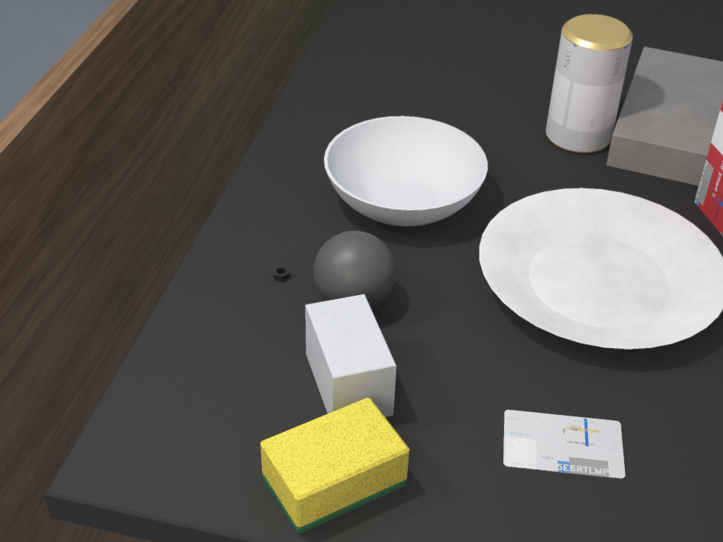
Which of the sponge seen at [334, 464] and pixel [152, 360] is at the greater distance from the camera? Pixel [152, 360].
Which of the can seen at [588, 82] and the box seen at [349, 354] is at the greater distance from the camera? The can.
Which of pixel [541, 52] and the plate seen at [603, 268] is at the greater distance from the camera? Pixel [541, 52].
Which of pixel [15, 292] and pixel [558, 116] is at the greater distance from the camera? Pixel [558, 116].
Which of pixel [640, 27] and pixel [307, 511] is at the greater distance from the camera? Pixel [640, 27].
